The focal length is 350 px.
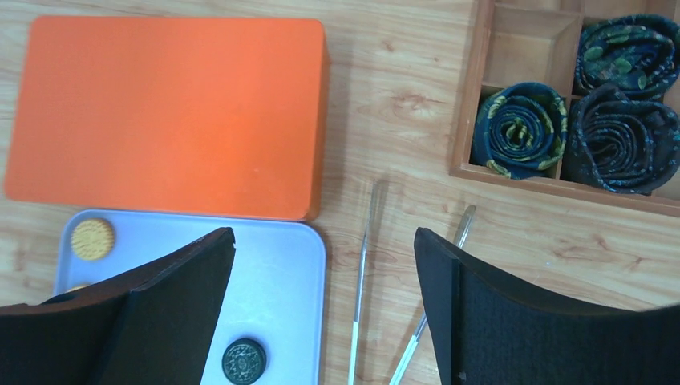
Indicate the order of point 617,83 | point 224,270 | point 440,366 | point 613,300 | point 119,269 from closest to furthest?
1. point 440,366
2. point 224,270
3. point 617,83
4. point 613,300
5. point 119,269

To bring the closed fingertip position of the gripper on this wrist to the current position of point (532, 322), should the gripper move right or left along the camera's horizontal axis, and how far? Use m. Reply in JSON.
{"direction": "right", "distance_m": 0.040}

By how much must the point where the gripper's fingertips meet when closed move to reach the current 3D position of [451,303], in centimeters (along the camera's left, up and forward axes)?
(-4.0, -1.4, -4.8)

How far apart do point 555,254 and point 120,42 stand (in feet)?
1.644

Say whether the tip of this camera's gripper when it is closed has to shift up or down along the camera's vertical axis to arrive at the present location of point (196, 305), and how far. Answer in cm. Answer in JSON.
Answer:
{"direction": "down", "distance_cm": 1.7}

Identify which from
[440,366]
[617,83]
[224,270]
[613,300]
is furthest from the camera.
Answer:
[613,300]

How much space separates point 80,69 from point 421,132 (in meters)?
0.366

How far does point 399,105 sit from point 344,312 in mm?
236

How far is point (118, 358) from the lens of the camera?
0.236 ft

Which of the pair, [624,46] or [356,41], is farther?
[356,41]

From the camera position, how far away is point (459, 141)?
0.352 metres

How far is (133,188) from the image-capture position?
1.095ft

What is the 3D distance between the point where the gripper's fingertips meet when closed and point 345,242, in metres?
0.232

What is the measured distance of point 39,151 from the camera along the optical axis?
0.348 m

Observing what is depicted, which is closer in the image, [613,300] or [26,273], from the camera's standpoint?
[613,300]

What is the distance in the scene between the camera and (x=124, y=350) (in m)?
0.074

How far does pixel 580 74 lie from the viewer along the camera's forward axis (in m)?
0.323

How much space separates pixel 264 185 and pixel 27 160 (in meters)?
0.250

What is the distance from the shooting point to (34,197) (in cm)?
34.3

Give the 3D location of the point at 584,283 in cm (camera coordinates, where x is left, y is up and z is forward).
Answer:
(-25.5, -9.5, 35.1)

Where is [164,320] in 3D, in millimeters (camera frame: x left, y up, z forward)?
(46, -34, 91)

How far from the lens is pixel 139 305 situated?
79 millimetres

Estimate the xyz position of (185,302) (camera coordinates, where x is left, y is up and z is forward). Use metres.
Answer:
(0.045, -0.034, 0.103)

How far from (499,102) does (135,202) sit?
14.01 inches

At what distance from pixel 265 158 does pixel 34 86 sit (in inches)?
10.30

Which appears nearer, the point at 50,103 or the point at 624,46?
the point at 624,46

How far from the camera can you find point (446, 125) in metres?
0.381
